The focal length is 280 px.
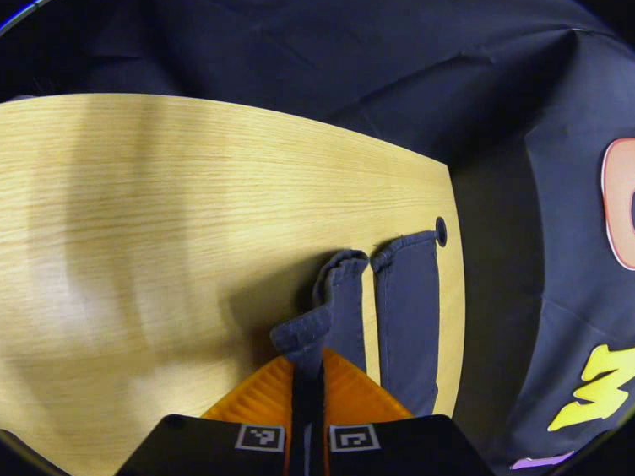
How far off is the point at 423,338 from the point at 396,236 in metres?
0.17

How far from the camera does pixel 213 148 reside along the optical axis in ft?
0.50

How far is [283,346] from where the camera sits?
5.27 inches

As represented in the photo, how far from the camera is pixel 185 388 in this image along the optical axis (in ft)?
0.39

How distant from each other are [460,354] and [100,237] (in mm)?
678

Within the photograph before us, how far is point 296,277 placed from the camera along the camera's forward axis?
0.630 feet

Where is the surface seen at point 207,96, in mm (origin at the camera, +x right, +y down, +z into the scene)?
(-278, -410, 558)

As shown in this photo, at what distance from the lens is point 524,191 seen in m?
0.36

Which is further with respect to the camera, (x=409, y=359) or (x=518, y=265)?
(x=518, y=265)

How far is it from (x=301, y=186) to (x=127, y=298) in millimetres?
149

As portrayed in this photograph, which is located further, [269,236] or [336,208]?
[336,208]

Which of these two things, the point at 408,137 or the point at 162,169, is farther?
the point at 408,137

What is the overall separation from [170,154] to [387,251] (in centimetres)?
21.4

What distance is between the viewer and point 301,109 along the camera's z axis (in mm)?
573

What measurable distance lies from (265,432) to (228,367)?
0.09 m

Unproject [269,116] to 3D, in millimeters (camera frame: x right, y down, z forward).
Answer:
(-36, -107, 186)

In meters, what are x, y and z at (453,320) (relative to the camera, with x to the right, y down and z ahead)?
(0.267, 0.182, 0.461)

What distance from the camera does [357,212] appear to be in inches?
10.04

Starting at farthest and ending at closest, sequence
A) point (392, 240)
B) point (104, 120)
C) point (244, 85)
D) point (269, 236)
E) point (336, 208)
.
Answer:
point (244, 85) → point (392, 240) → point (336, 208) → point (269, 236) → point (104, 120)

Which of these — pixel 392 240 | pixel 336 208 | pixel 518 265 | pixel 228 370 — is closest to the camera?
pixel 228 370

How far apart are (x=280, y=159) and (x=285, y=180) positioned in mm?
19

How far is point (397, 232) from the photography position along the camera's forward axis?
0.31 metres

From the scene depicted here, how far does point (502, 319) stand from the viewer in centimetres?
43.3
